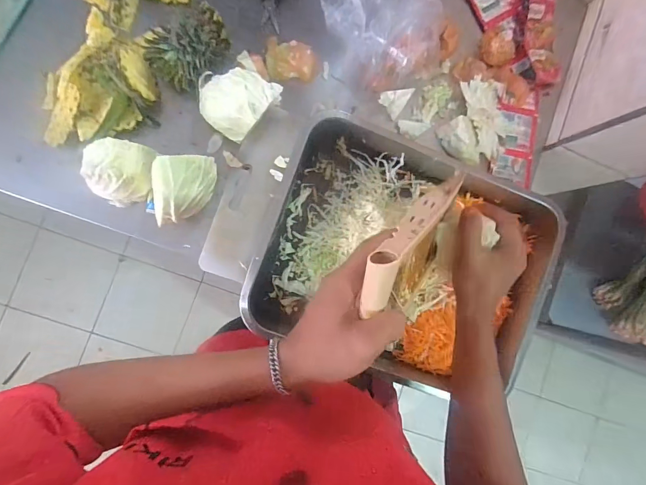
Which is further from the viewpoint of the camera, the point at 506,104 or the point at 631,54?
the point at 506,104

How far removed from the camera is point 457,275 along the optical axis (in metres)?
0.419

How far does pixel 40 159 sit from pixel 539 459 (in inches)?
89.42

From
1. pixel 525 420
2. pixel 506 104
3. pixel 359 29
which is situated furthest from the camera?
pixel 525 420

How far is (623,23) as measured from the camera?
55.9 centimetres

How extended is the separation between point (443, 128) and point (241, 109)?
34.5cm

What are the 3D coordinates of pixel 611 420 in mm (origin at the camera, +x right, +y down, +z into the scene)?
(1216, 751, 1510)

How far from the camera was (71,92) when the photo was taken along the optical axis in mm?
517

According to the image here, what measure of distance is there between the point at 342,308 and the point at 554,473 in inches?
81.81

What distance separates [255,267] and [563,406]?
1801 mm

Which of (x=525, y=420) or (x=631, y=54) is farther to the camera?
(x=525, y=420)

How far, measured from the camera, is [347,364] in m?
0.275

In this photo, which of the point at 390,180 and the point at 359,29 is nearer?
the point at 359,29

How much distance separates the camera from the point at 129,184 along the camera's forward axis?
1.754 feet

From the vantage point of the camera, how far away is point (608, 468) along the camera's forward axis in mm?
1598

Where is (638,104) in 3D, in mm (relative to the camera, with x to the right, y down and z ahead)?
(433, -188, 491)

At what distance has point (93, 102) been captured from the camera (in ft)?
1.695

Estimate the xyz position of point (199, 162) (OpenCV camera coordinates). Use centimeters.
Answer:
(-18.8, -12.2, 54.5)

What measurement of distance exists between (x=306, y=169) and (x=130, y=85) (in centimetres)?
27.7

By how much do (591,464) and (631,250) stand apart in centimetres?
126.2

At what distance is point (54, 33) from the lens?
555 millimetres

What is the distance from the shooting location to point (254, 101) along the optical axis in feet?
1.632

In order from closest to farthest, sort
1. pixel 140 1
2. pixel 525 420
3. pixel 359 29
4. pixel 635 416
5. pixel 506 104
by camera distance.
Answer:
pixel 359 29
pixel 140 1
pixel 506 104
pixel 635 416
pixel 525 420
